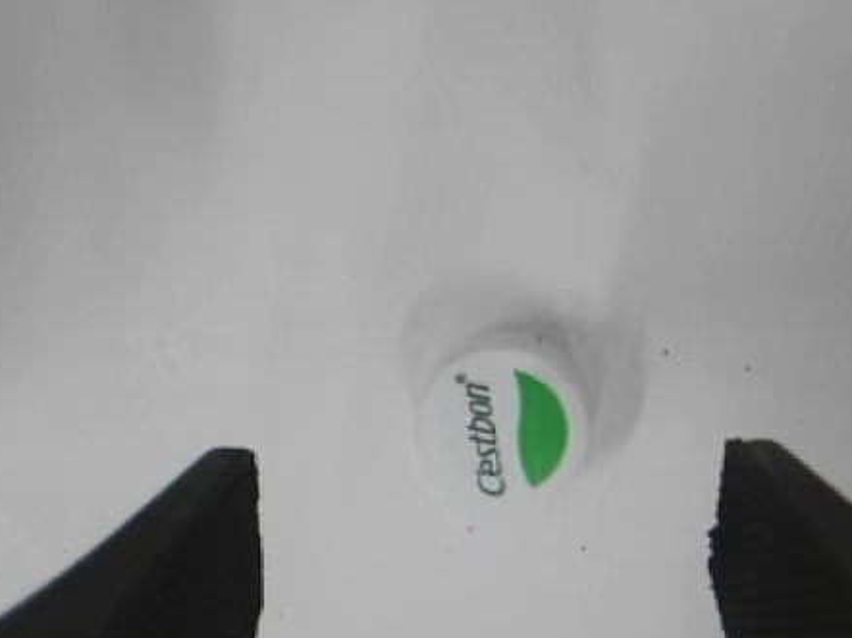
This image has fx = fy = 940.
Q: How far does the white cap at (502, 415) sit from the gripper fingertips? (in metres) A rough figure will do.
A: 0.05 metres in a straight line.
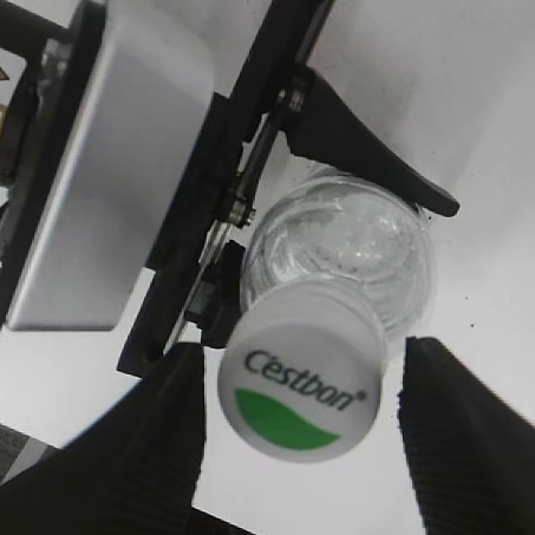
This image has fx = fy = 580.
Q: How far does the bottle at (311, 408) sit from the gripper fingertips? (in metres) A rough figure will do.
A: 0.01 metres in a straight line.
